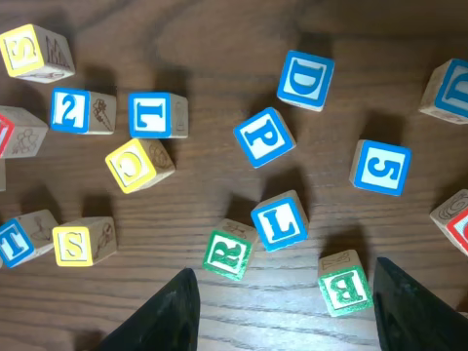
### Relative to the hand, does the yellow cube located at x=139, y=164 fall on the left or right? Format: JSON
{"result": "left"}

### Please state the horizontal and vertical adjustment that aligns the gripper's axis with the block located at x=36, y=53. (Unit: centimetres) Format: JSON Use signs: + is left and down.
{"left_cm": 17, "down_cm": -6}

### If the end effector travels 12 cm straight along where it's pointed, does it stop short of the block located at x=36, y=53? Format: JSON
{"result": true}

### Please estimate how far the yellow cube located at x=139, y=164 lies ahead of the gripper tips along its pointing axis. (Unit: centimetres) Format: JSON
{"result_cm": 13}

